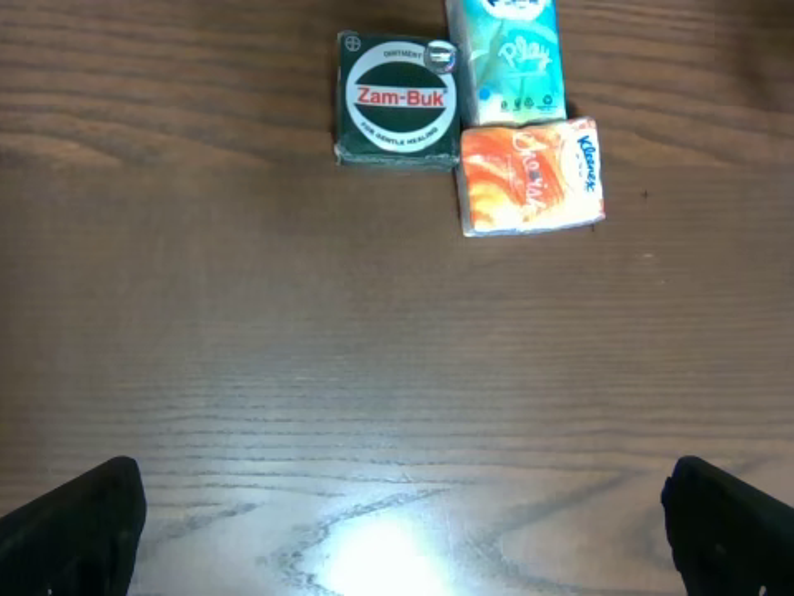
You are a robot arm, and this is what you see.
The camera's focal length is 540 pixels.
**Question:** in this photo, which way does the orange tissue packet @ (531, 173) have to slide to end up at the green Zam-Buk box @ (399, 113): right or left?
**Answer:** Left.

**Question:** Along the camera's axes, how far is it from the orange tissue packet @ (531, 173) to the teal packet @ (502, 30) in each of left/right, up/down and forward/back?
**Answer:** Left by 0.6 inches, up by 2.8 inches, back by 0.2 inches.

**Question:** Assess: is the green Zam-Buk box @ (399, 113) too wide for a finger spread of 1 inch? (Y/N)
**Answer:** Y.

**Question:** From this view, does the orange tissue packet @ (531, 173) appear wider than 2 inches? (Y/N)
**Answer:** Y.

